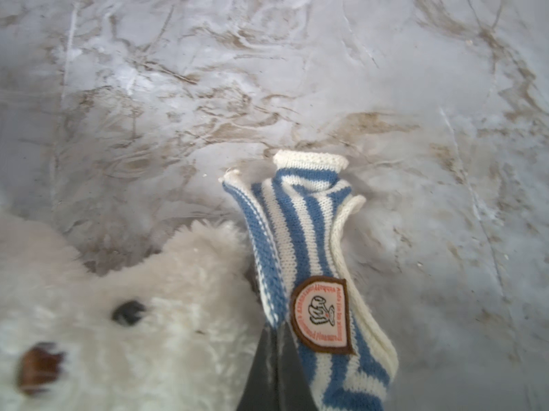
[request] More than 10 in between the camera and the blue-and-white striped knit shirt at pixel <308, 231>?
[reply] No.
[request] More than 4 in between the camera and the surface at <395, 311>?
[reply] Yes.
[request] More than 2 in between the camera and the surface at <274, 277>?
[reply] Yes.
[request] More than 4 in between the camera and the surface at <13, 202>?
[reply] Yes.
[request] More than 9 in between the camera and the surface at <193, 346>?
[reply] No.
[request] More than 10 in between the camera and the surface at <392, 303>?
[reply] No.
